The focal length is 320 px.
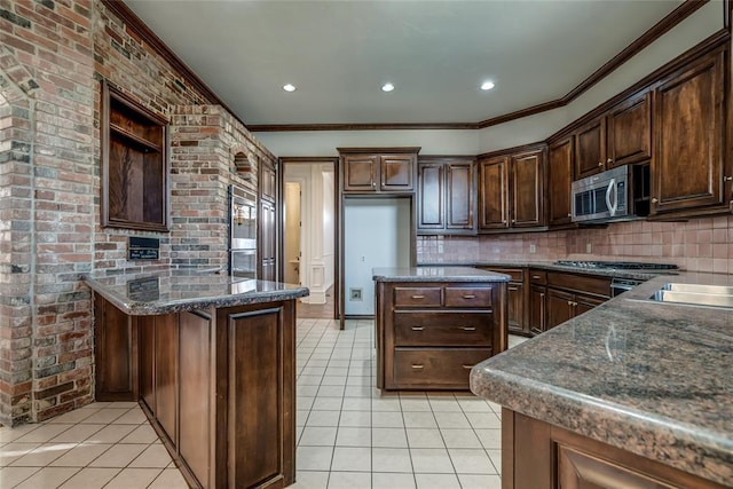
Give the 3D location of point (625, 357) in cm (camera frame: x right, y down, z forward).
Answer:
(47, 20, 58)

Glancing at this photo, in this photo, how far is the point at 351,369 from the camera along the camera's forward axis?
9.78 ft

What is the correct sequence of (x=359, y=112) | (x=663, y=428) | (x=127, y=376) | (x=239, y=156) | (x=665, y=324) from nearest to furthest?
(x=663, y=428) → (x=665, y=324) → (x=127, y=376) → (x=239, y=156) → (x=359, y=112)

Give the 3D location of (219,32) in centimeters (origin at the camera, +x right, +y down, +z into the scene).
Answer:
(-125, -180, 272)

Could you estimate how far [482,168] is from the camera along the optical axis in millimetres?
4461

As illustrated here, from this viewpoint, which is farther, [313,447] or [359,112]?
[359,112]

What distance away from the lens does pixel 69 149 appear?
2.11m

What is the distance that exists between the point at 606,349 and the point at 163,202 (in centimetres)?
330

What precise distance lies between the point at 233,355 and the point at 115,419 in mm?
1490

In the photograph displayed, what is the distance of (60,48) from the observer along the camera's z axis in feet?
6.75

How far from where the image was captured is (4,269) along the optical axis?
1936 millimetres

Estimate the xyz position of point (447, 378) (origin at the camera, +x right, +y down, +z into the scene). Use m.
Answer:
(0.61, 1.01, 2.41)

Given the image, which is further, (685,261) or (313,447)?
(685,261)

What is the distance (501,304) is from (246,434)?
74.0 inches

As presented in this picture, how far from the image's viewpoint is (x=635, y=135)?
8.68 ft

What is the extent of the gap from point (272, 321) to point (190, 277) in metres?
0.90

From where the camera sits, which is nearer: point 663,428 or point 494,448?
point 663,428

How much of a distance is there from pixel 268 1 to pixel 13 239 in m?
2.29

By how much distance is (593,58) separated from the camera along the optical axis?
3.11 m

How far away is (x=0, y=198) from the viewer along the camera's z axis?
193cm

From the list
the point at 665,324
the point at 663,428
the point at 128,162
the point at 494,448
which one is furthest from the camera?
the point at 128,162

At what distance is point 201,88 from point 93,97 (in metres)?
1.52

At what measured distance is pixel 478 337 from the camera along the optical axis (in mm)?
2412
